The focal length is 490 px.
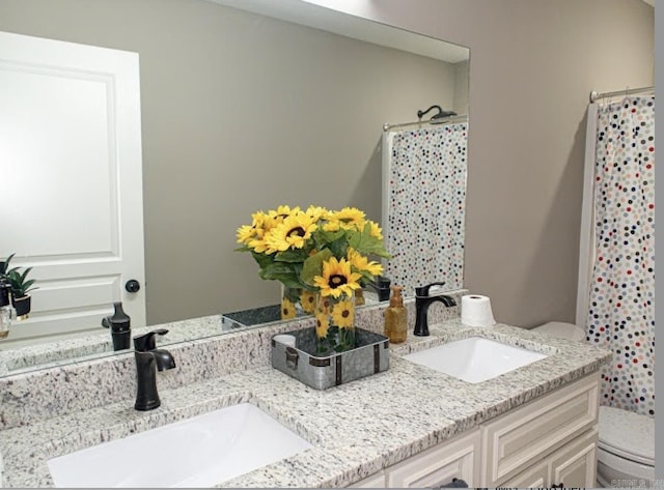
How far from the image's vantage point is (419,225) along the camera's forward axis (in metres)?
1.89

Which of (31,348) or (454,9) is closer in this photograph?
(31,348)

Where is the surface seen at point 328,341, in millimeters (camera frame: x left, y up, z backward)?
(10, -272, -1390)

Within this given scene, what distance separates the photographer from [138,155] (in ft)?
4.08

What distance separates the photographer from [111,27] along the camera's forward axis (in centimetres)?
118

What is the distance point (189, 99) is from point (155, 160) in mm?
185

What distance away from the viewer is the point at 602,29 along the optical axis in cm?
263

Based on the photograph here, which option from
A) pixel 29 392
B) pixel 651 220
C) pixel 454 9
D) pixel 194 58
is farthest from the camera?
pixel 651 220

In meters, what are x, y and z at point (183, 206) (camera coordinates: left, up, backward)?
(0.40, 0.10, -1.32)

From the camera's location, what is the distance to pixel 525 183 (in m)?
2.28

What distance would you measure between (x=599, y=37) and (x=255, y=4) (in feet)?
6.85

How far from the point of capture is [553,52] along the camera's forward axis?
2338 millimetres

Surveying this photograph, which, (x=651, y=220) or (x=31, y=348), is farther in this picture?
(x=651, y=220)

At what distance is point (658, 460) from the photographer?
1081 mm

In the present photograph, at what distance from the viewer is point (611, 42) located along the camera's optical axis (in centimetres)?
270

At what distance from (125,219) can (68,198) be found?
0.13m

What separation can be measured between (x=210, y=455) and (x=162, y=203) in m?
0.63

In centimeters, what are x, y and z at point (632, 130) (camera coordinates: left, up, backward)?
(-150, 57, -246)

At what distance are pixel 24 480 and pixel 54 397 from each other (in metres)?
0.26

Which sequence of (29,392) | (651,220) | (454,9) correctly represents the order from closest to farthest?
(29,392) → (454,9) → (651,220)

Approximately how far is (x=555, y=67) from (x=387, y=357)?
1779mm

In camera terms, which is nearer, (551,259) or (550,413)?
(550,413)

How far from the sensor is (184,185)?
1316mm
